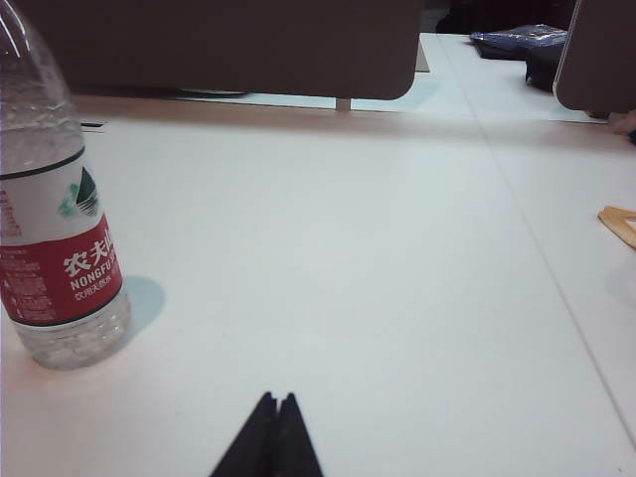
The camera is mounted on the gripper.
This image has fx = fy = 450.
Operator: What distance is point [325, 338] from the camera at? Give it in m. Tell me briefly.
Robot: The camera is separated from point [325, 338] by 0.299 m.
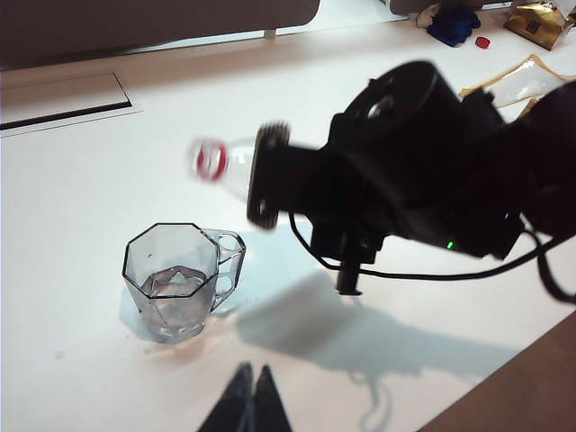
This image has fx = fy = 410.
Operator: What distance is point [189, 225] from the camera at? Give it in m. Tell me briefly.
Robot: The camera is separated from point [189, 225] by 0.376 m.
